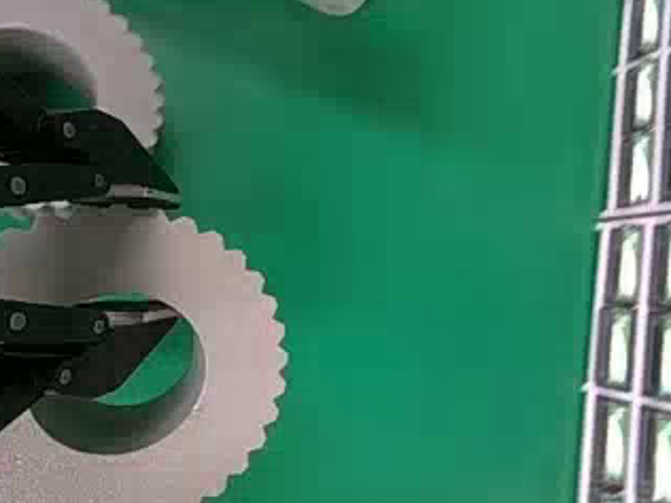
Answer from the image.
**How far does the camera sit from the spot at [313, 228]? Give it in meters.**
Around 0.314 meters.

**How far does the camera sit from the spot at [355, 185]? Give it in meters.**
Around 0.331 meters.

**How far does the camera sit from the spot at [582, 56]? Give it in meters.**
Around 0.456 meters.

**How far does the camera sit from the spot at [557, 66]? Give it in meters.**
Around 0.437 meters.

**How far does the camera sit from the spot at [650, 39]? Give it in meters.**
Around 0.443 meters.

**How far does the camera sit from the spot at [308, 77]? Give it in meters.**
Around 0.319 meters.

